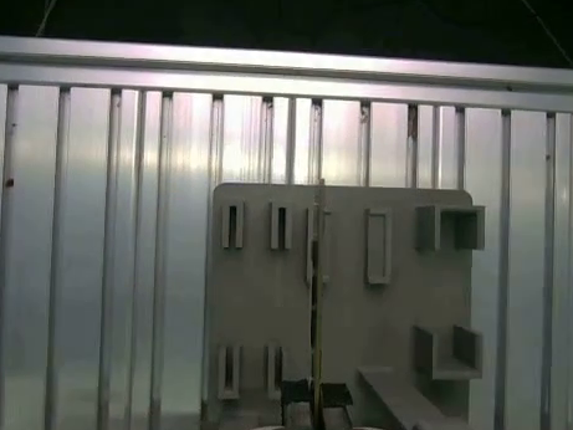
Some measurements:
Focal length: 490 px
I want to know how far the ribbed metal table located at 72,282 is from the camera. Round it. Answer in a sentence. The ribbed metal table located at 72,282 lies at roughly 38 centimeters from the camera.
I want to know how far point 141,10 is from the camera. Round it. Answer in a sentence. Point 141,10 lies at roughly 119 centimeters from the camera.
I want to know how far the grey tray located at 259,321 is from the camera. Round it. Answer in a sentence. The grey tray located at 259,321 lies at roughly 38 centimeters from the camera.
